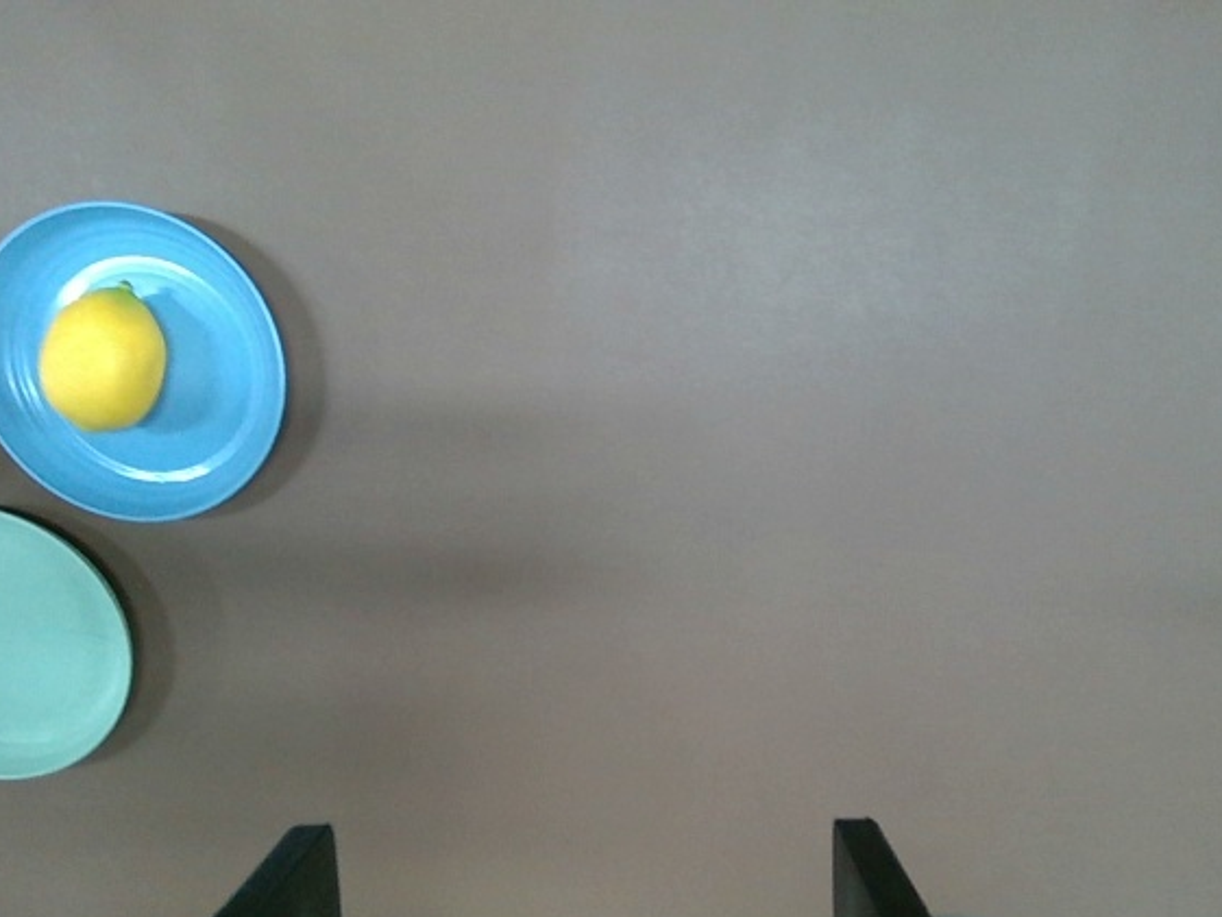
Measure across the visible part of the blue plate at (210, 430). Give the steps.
True size ≈ 19.7 cm
Opposite edges: (125, 203), (125, 517)
Apparent size = 517 − 203 = 314 px
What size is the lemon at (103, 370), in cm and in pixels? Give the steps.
True size ≈ 8.1 cm
Opposite edges: (87, 291), (116, 428)
Apparent size = √((116 − 87)² + (428 − 291)²) = 140 px
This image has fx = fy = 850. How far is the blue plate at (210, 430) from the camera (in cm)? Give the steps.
Distance = focal length × true size ÷ apparent size = 850 × 19.7 ÷ 314 = 53.3 cm
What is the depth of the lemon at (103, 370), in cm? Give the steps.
Distance = focal length × true size ÷ apparent size = 850 × 8.1 ÷ 140 = 49.2 cm
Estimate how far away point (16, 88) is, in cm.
51.2
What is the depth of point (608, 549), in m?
0.577
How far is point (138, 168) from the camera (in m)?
0.522
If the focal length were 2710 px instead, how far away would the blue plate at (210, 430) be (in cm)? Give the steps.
Distance = focal length × true size ÷ apparent size = 2710 × 19.7 ÷ 314 = 170.0 cm
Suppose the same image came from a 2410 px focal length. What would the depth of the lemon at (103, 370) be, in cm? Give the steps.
Distance = focal length × true size ÷ apparent size = 2410 × 8.1 ÷ 140 = 139.4 cm
